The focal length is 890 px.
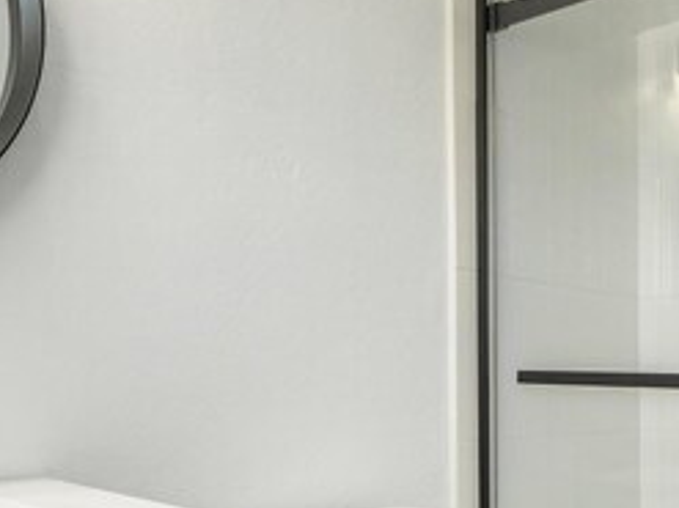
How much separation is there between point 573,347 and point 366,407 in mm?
568

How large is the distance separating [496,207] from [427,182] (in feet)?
0.75

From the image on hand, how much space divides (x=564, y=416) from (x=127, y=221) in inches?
47.9

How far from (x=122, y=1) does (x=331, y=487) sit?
3.39ft

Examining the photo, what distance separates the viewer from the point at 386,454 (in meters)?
1.99

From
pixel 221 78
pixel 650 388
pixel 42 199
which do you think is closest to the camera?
pixel 42 199

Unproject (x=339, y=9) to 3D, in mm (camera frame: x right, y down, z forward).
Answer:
(-7, -520, 2000)

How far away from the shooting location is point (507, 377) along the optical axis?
224cm

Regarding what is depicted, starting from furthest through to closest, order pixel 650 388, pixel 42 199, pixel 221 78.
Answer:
pixel 650 388
pixel 221 78
pixel 42 199

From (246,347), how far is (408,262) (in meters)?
0.54

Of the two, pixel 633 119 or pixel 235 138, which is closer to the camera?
pixel 235 138

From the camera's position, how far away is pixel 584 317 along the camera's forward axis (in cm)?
220

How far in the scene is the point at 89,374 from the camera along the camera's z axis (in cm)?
146

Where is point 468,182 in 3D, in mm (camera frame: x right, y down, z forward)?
(311, -168, 2265)

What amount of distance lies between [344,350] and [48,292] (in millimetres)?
707

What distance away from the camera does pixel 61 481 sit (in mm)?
1349

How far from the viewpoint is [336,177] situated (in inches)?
76.5

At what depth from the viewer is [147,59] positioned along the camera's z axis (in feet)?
5.29

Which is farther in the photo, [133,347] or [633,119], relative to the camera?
[633,119]

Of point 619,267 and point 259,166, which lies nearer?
point 259,166

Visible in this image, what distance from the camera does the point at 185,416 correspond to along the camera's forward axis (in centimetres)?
159

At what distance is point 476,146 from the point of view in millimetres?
2298

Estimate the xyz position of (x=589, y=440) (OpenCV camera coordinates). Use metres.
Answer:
(0.60, 0.46, 2.19)
